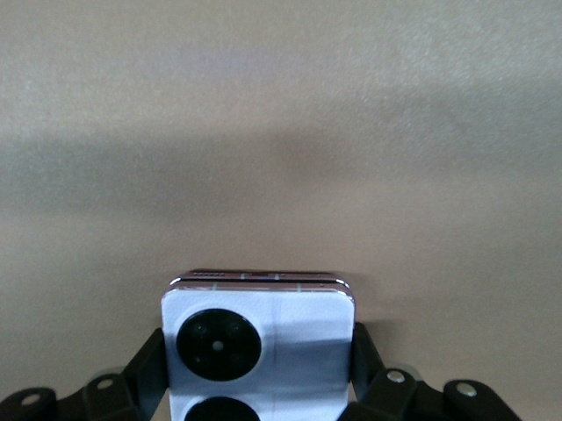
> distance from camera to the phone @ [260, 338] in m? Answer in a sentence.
Along the camera's viewing axis, the phone @ [260, 338] is 0.124 m out.
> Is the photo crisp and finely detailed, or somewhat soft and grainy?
The photo is somewhat soft and grainy.
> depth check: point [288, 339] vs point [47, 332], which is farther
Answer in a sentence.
Given point [288, 339] and point [47, 332], the farther one from the lens is point [47, 332].
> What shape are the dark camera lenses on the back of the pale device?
They are round.
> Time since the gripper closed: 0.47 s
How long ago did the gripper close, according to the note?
0.47 s ago
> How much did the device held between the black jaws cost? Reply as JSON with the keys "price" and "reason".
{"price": null, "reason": "The photo can't show what the device cost."}
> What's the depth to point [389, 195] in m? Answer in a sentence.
Seen from the camera, point [389, 195] lies at a depth of 0.127 m.
